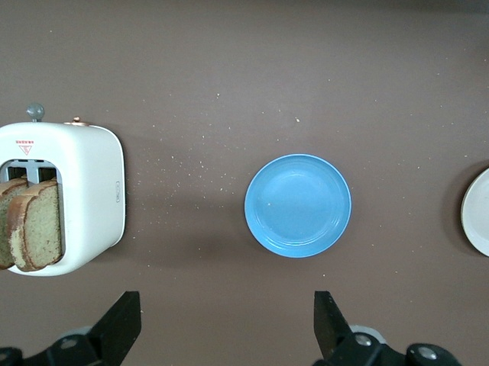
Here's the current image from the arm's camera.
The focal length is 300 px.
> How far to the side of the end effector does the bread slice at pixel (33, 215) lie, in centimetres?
25.1 cm left
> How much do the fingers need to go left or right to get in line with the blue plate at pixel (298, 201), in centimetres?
10.8 cm right
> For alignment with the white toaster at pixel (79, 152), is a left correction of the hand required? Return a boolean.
True
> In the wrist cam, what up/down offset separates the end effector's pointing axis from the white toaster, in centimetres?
8.7 cm up
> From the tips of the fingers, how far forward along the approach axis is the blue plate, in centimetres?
40.5 cm
